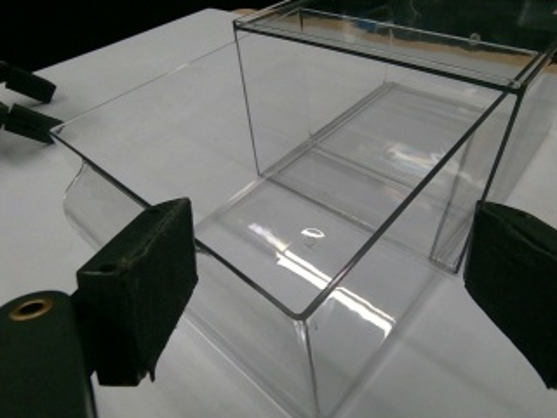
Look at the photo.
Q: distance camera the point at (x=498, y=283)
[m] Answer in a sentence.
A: In camera coordinates, the point at (x=498, y=283) has a depth of 0.083 m.
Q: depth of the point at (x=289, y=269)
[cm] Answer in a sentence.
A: The z-distance from the camera to the point at (x=289, y=269) is 22.4 cm.
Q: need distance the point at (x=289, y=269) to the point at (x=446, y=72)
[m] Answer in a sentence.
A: Measured in 3D, the distance from the point at (x=289, y=269) to the point at (x=446, y=72) is 0.133 m.
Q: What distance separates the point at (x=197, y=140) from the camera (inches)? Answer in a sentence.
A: The camera sees the point at (x=197, y=140) at a depth of 9.3 in.
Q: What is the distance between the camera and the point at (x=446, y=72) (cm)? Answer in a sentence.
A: The camera is separated from the point at (x=446, y=72) by 14.8 cm.
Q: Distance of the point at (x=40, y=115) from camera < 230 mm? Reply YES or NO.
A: NO.
